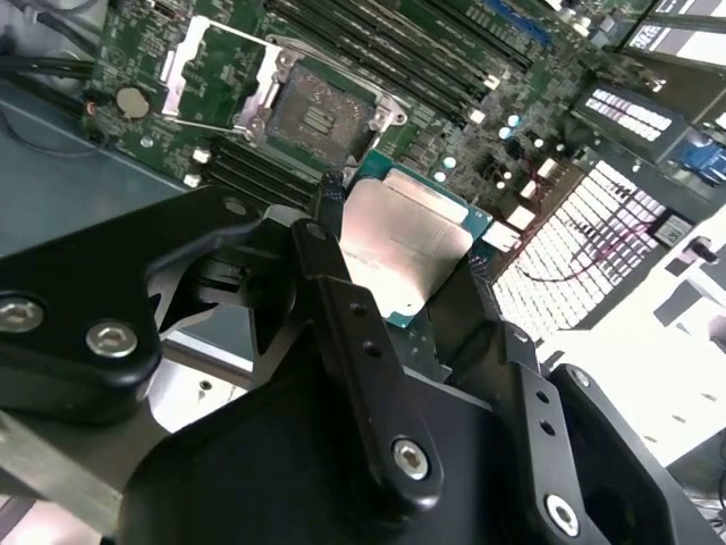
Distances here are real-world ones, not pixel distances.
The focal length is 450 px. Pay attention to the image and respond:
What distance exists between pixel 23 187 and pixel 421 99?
24.3 cm

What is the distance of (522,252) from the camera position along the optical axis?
0.314 m

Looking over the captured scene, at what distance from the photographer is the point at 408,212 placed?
13.7 cm

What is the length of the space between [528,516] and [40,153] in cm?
32.9

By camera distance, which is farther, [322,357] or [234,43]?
[234,43]

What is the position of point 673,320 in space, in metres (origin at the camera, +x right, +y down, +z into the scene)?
(0.254, 0.041, 0.363)

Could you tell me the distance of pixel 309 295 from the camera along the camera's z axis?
0.090 metres

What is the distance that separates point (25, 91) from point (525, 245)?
0.367 metres

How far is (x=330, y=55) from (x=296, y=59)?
2.2 centimetres

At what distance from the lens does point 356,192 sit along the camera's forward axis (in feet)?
0.438

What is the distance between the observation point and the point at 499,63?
11.22 inches

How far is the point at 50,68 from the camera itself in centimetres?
29.9

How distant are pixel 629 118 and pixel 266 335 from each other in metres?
0.235

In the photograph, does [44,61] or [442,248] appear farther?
[44,61]

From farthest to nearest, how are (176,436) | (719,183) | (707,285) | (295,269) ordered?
1. (707,285)
2. (719,183)
3. (295,269)
4. (176,436)

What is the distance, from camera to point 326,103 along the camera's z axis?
29.8 cm

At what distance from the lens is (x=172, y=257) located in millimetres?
84

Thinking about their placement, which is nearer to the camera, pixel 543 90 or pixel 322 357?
pixel 322 357

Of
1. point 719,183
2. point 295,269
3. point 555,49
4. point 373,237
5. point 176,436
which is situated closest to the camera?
point 176,436

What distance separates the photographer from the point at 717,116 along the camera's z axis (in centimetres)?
19.5

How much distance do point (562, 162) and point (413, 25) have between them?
135mm

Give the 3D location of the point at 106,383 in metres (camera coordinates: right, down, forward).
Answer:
(-0.033, 0.015, 0.058)

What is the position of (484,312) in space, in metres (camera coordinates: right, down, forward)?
(0.035, 0.012, 0.127)
